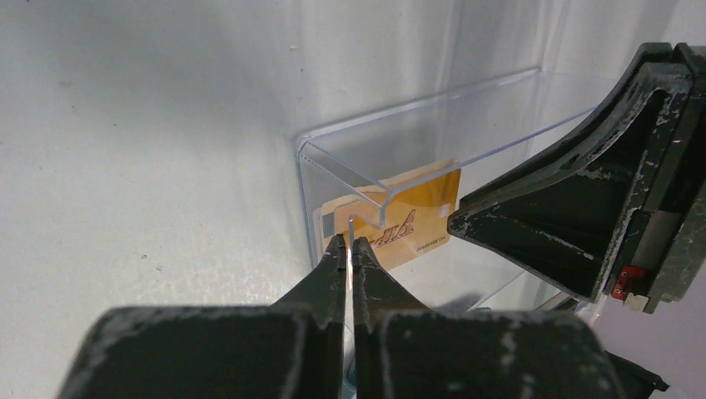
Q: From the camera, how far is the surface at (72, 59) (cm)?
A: Roughly 10.3 cm
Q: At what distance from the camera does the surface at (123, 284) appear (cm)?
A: Roughly 13.8 cm
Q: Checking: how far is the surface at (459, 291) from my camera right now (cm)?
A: Roughly 30.9 cm
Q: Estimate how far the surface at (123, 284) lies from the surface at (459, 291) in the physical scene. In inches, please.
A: Roughly 10.0 in
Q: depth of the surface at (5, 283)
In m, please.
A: Roughly 0.116 m
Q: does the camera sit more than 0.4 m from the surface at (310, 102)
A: No
